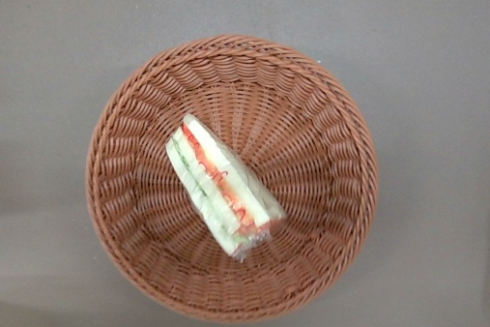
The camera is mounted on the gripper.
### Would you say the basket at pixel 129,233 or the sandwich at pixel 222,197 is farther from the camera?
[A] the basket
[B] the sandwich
A

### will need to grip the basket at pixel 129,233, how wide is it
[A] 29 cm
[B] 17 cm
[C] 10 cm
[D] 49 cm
A

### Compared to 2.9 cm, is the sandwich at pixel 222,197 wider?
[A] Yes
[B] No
A

